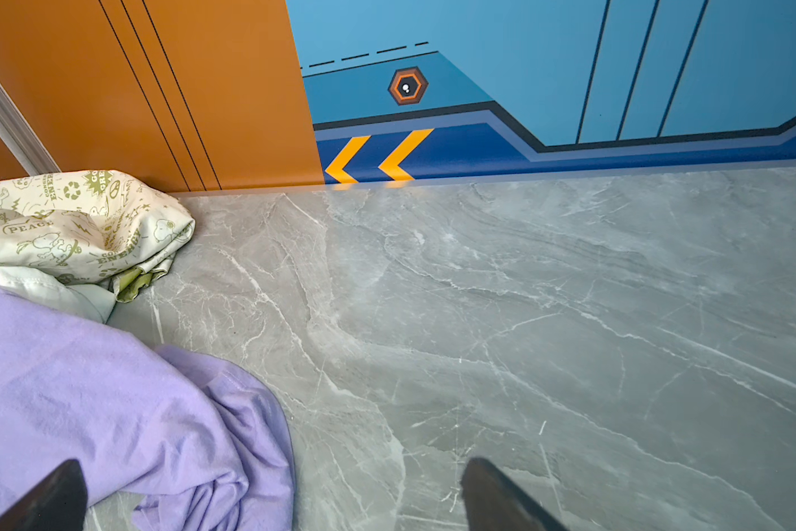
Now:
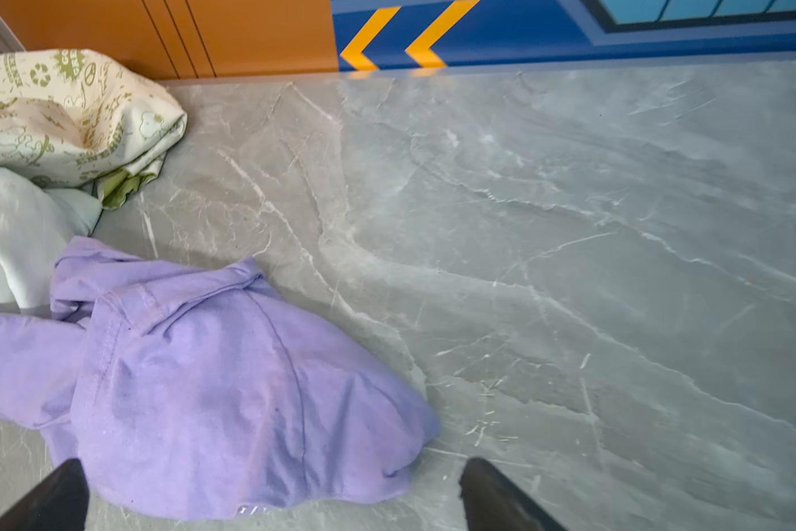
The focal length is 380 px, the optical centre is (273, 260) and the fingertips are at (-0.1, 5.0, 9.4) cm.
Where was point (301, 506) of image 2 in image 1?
out of view
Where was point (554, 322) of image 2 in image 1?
[513, 393]
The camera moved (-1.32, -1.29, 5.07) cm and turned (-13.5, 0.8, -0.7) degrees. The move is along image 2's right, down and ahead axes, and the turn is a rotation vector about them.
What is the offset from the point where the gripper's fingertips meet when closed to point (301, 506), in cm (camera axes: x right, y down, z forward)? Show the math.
In image 1: out of view, so can't triangulate
Depth: about 25.3 cm
Right of the camera: about 1.9 cm
Down from the camera: about 15.4 cm
From the fingertips = (right, down, depth) - fingertips = (1.9, 15.4, 25.3) - (-0.1, 5.0, 9.4) = (2.0, 10.4, 15.9) cm
Would the fingertips close on that exact spot? no
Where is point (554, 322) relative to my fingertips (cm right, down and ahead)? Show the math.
In image 1: (513, 393)
Lens distortion: small
Corrected for the turn = (513, 393) rotated by (13.5, -0.8, 0.7) degrees = (492, 301)
Parallax in x = 492 - 554 = -62 px
Pixels from centre = 492 - 273 = 219 px
Depth = (focal length * move right - pixels from centre * move ahead) / parallax = (380 * (-1.32) - 219 * 5.07) / (-62) = (-501.6 - 1110.33) / (-62) = -1611.93 / (-62) = 26.0 cm
Right of the camera: about 19.3 cm
Down from the camera: about 4.0 cm
From the fingertips = (right, down, depth) - fingertips = (19.3, 4.0, 26.0) - (-0.1, 5.0, 9.4) = (19.4, -1.0, 16.6) cm
Would the fingertips close on that exact spot? no
